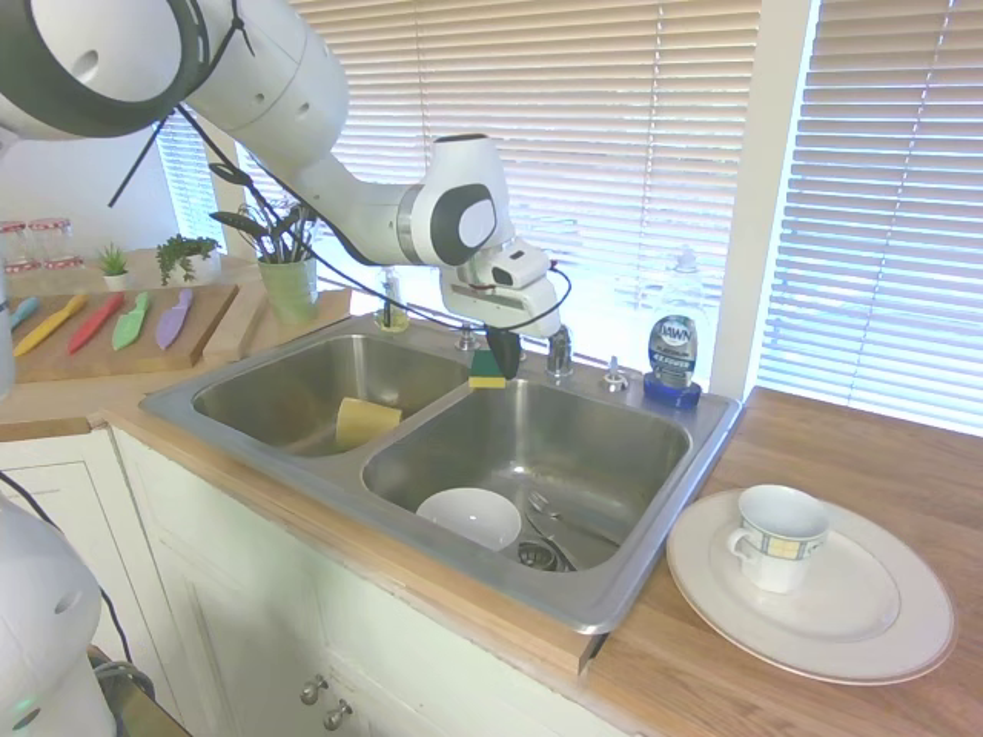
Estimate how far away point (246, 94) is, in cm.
43.4
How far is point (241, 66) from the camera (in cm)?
41.9
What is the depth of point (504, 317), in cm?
80.0
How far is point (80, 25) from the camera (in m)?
0.289
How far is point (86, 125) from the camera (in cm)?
31.7
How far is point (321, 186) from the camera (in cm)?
63.1
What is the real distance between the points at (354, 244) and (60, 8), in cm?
42.6
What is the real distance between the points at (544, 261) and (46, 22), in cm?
54.3
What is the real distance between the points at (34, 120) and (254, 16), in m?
0.161
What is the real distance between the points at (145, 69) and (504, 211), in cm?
46.8
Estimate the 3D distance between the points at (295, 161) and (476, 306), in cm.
36.8
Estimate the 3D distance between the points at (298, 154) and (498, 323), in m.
0.380
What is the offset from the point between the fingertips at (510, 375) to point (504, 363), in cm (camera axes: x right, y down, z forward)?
-1.0, -1.8, -2.5
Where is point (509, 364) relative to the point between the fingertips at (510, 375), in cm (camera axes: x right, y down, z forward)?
-0.3, -1.6, -3.0
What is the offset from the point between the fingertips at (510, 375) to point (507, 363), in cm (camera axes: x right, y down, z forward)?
-0.5, -1.8, -3.1
